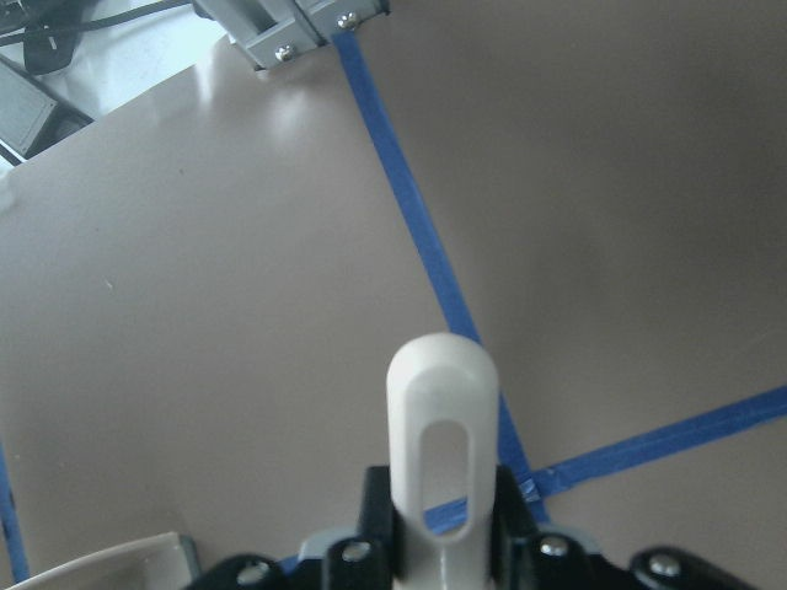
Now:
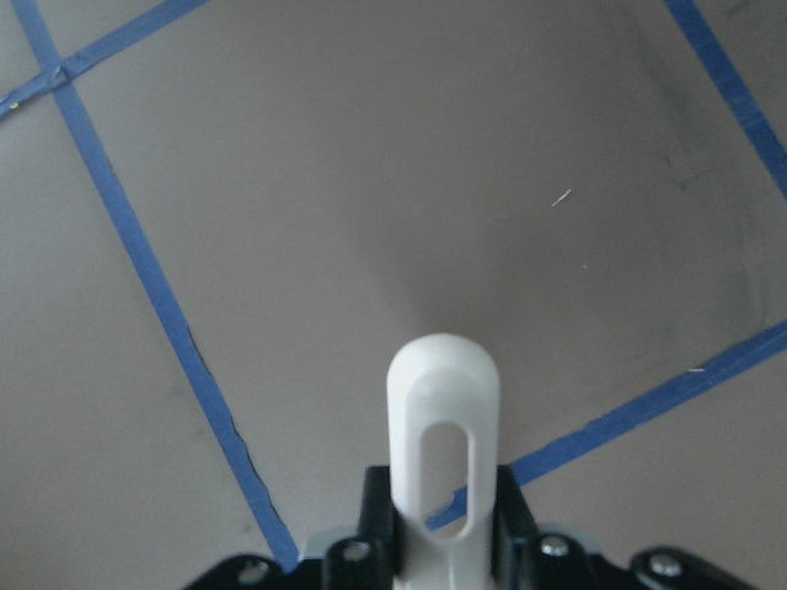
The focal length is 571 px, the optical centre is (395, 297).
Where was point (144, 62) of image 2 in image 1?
[630, 490]
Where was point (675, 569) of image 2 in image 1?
on the gripper
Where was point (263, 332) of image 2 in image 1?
out of view
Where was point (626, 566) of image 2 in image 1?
on the gripper
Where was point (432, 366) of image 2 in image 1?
moved
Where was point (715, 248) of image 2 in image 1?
out of view
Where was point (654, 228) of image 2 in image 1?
out of view
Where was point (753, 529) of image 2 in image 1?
out of view
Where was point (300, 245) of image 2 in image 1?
out of view
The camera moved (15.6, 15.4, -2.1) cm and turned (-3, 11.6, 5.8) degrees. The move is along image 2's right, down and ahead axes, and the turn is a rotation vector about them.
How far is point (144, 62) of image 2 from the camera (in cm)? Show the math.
Same point in image 1: (630, 490)
Lens distortion: small
Without the rotation = (630, 490) rotated by (3, -11.6, -5.8) degrees = (516, 429)
Parallax in x = 516 − 144 = 372 px
Pixels from centre = 516 − 395 = 121 px
Depth = (focal length × move right − pixels from centre × move ahead) / parallax = (571 × 15.6 − 121 × (-2.1)) / 372 = (8907.6 − (-254.1)) / 372 = 9161.7 / 372 = 24.6 cm
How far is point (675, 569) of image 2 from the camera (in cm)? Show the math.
Same point in image 1: it moves with the camera, so can't triangulate
Estimated depth ≈ 10.2 cm
